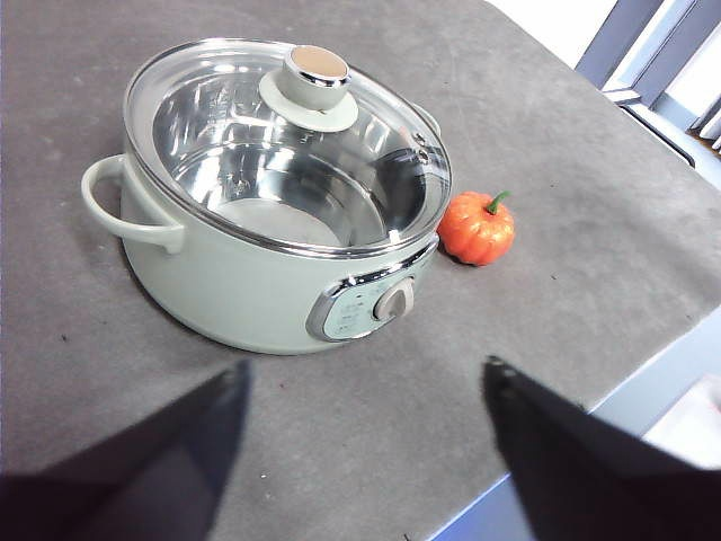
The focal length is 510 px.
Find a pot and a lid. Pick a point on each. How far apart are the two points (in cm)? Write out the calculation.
Pot: pixel (286, 185), depth ≈ 50.6 cm
Lid: pixel (278, 143), depth ≈ 47.8 cm
Offset in the image plane ≈ 3.4 cm
Depth offset = 50.6 - 47.8 = 2.8 cm
Straight-line distance = sqrt(offset in the image plane^2 + depth offset^2) = sqrt(3.4^2 + 2.8^2) = 4.4 cm
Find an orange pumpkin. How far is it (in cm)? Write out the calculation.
Pixel: (477, 233)
Edges: (475, 193), (475, 264)
Apparent size = 264 - 193 = 71 px
True size ≈ 7.8 cm
Distance = focal length * true size / apparent size = 510 * 7.8 / 71 = 56.0 cm
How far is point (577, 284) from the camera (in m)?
0.595
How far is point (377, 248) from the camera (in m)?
0.337
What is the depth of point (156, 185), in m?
0.310
